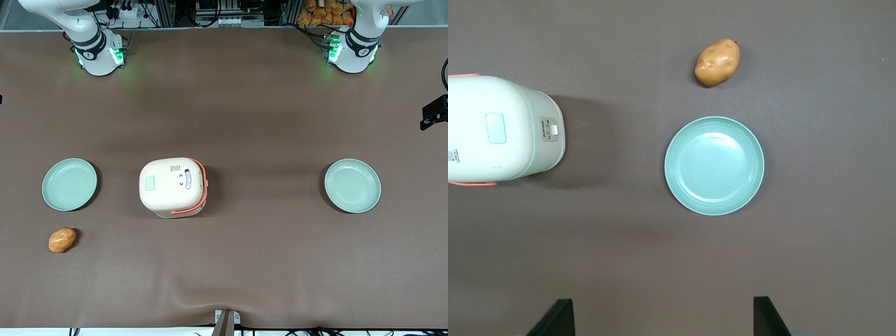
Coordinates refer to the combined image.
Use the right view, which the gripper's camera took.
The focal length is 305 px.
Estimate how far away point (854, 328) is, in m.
0.68
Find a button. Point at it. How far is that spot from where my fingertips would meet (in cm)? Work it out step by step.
Where the fingertips would meet: pixel (666, 294), depth: about 15.5 cm
Button: pixel (496, 128), depth: about 44.9 cm
Forward = object depth - fingertip depth = 44.9 - 15.5 = 29.4 cm
Right of the fingertips: about -27.4 cm
Down from the fingertips: about -14.5 cm
Total distance = sqrt(forward^2 + right^2 + down^2) = sqrt(29.4^2 + (-27.4)^2 + (-14.5)^2) = 42.7 cm
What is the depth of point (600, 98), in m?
0.61
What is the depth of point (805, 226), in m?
0.64
